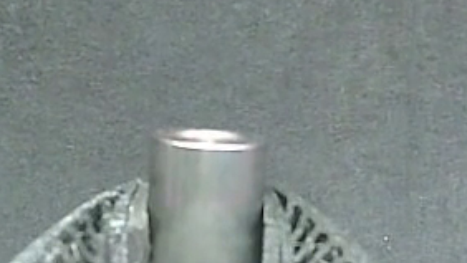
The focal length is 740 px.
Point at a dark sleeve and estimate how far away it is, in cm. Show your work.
Position in the image: (201, 250)
Edges: (151, 250), (260, 254)
Size in the image = √((260 - 151)² + (254 - 250)²) = 109 px
Real size ≈ 1.9 cm
Distance = focal length · real size / size in the image = 740 · 1.9 / 109 = 12.9 cm
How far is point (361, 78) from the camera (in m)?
0.273
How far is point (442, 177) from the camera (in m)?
0.279
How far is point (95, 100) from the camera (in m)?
0.265
